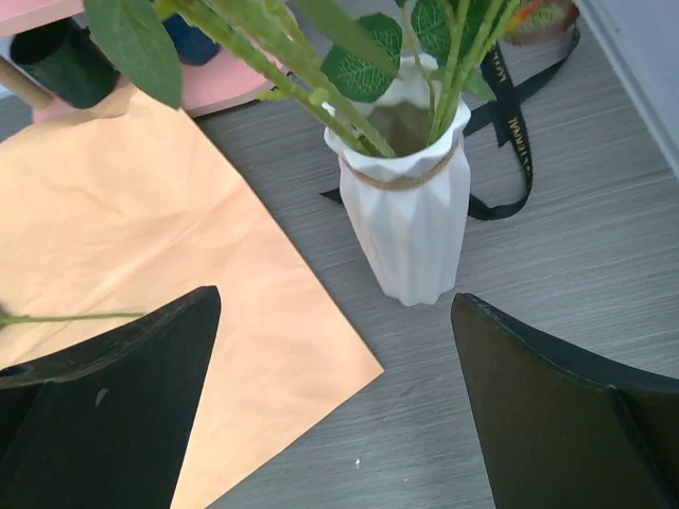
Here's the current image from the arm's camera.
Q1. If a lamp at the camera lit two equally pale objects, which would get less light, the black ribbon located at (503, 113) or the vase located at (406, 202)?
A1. the black ribbon

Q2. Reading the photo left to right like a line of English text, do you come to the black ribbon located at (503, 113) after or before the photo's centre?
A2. after

